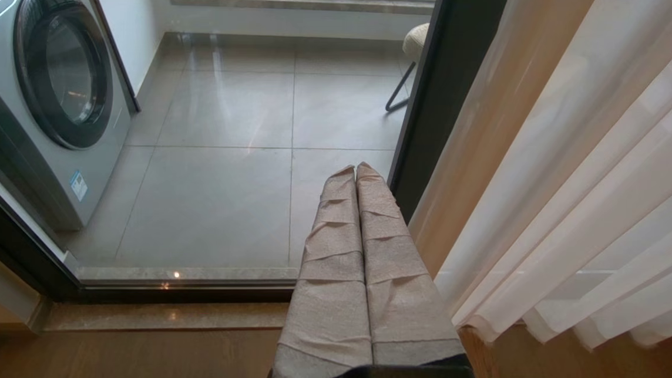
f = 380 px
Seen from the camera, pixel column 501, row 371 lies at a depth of 114 centimeters.
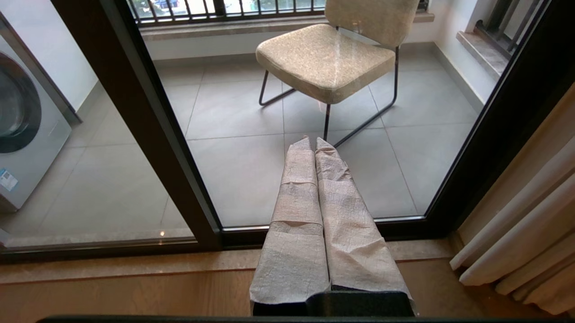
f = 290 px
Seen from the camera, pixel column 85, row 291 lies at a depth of 117 centimeters.
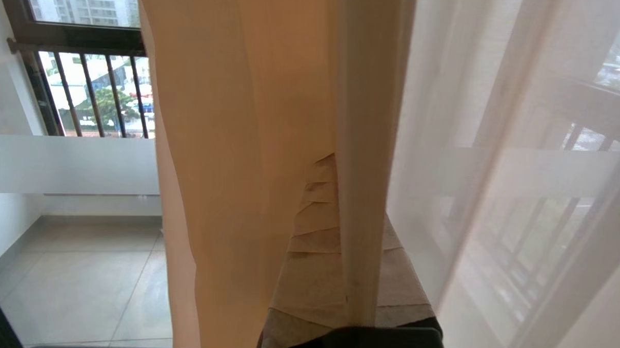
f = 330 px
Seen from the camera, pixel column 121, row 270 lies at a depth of 173 centimeters.
